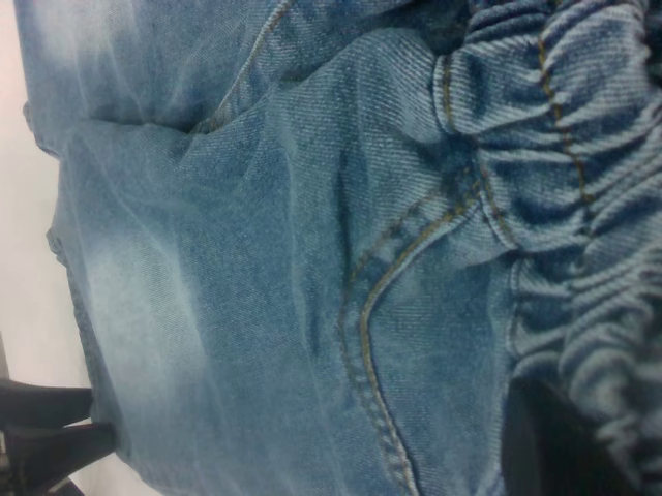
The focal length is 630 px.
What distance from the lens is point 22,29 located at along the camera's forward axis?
0.44 metres

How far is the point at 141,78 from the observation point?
317 mm

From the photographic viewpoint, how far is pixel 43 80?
0.43m

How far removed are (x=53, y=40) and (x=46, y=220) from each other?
0.19 meters

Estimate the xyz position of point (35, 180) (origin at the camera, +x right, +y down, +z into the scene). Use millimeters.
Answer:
(-251, -65, 552)

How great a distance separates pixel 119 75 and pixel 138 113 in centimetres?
2.7

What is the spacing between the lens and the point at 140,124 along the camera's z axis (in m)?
0.33

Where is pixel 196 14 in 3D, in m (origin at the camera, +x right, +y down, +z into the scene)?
(-0.053, -0.099, 0.262)

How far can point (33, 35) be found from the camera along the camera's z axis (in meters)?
0.42

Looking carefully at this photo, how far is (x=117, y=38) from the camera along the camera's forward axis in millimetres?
329

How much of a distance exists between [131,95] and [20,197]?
0.34 metres

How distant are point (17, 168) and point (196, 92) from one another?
1.356 feet

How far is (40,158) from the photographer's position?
1.734ft

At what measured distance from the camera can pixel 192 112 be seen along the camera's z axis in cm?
27.6

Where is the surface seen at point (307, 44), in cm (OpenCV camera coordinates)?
(-0.5, -6.2, 18.5)

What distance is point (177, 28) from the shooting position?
0.913 ft
